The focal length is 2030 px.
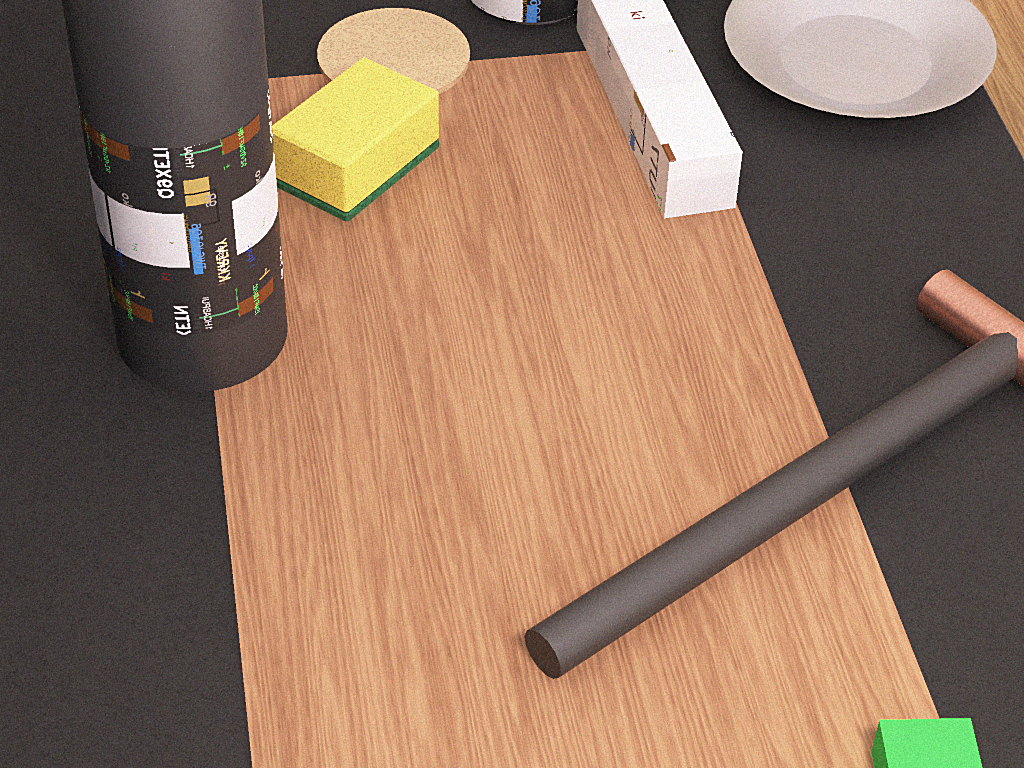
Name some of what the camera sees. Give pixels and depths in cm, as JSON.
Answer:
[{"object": "box", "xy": [662, 105], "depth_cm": 113.1}, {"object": "coaster", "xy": [397, 46], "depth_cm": 122.8}]

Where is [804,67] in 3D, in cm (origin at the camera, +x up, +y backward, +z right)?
(19.1, -122.3, 17.6)

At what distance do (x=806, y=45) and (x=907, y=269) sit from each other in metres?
0.203

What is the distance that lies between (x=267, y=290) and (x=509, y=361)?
13.0cm

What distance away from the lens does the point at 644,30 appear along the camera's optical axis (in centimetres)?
118.1

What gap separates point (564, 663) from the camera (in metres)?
0.885

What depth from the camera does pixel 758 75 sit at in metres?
1.189

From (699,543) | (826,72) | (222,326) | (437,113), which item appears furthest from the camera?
(826,72)

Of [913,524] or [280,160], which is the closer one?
[913,524]

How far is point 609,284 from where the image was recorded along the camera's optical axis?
1.085 meters

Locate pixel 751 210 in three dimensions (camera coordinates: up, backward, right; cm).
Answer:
(9.7, -113.3, 13.4)

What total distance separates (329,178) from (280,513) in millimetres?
221

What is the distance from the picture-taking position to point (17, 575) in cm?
93.6

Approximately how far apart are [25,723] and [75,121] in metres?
0.425

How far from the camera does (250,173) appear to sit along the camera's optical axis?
946 mm

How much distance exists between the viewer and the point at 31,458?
988 mm

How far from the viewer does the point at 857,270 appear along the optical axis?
109.9 centimetres
